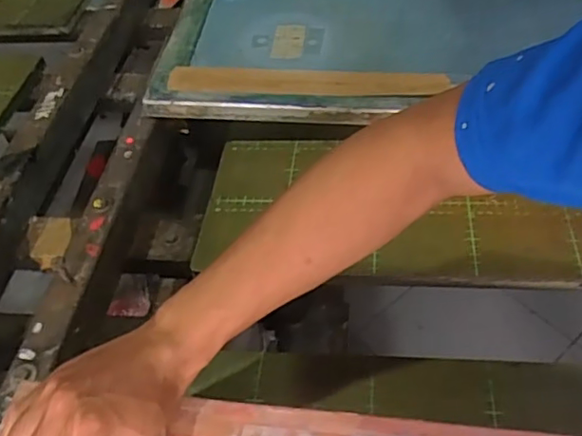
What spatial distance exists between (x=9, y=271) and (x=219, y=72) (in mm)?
341

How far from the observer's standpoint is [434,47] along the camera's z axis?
741 millimetres

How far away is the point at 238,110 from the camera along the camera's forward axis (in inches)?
27.40

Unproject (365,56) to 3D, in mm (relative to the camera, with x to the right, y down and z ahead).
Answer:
(98, -213, 742)

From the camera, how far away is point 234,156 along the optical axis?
0.723 m

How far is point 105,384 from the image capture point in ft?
1.331

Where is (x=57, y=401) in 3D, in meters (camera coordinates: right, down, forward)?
(-0.154, 0.121, 0.394)

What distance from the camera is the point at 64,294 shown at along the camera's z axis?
55.6cm

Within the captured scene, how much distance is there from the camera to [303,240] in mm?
429

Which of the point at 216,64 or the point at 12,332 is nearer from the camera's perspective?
the point at 12,332

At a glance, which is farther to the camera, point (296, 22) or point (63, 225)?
point (296, 22)

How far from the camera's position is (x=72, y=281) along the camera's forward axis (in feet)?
1.871

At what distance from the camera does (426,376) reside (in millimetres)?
500

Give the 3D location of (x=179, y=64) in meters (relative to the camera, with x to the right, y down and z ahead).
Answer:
(-0.144, -0.201, 0.748)

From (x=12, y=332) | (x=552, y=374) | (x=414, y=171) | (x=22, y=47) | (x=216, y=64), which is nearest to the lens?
(x=414, y=171)

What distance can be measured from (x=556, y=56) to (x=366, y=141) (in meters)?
0.138

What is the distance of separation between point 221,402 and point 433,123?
0.265 meters

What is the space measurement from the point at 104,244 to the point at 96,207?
4.7cm

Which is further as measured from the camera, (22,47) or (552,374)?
(22,47)

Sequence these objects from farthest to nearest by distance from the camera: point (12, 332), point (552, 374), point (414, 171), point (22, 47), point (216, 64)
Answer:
point (22, 47) → point (216, 64) → point (12, 332) → point (552, 374) → point (414, 171)

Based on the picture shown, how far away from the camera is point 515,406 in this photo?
0.477 metres

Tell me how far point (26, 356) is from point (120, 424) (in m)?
0.171

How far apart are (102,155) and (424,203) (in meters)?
1.361
